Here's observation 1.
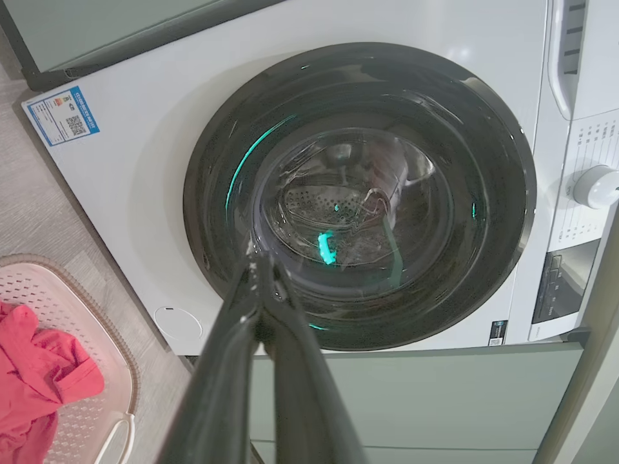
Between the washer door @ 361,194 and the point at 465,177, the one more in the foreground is the point at 465,177.
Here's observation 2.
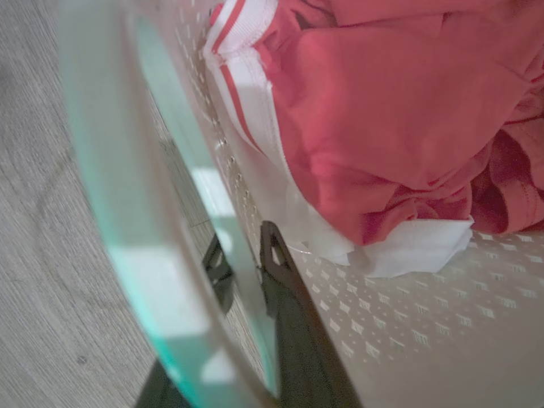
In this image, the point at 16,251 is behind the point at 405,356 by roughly 6.9cm.
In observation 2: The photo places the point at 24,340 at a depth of 25.3cm.
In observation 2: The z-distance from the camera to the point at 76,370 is 27.1cm.
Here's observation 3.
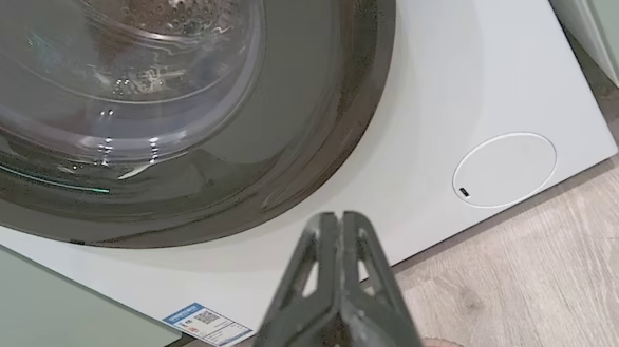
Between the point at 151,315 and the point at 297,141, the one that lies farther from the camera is the point at 151,315.
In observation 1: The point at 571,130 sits 41.3cm from the camera.
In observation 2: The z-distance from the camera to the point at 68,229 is 22.9cm.
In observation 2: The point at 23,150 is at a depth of 20.7cm.
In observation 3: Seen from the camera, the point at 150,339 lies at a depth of 78.6cm.
